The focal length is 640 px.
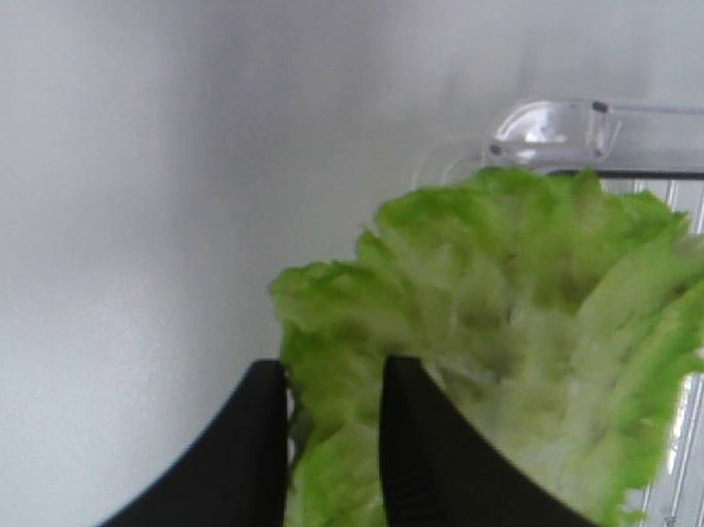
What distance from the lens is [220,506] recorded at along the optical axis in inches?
2.89

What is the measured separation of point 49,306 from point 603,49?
15.6 centimetres

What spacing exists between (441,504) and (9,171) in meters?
0.12

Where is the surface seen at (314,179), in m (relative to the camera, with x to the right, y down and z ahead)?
(-0.009, -0.021, 0.163)

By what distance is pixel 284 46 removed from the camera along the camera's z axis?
0.497 ft

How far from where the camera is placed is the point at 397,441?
0.360 feet

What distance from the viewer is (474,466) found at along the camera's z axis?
8.3 cm

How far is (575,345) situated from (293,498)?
0.199 feet

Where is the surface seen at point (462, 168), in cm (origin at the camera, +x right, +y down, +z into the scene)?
(2.9, -2.5, 17.1)

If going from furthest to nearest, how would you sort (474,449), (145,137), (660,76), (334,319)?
(660,76) → (145,137) → (334,319) → (474,449)

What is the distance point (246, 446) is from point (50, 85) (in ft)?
0.33

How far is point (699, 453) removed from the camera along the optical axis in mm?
218

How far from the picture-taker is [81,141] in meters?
0.15

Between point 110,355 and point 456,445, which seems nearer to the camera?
point 456,445

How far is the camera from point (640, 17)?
0.17 metres

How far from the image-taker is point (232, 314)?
0.17 m

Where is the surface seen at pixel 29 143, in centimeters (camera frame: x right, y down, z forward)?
(-7.4, -2.8, 14.6)

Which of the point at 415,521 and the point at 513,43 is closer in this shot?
the point at 415,521

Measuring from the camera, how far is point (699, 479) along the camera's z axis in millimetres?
221

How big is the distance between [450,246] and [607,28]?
91mm

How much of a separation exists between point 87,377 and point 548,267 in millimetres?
116

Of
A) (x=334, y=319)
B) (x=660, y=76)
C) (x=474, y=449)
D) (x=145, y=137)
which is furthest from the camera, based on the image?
(x=660, y=76)

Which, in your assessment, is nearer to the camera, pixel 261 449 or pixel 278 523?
pixel 261 449
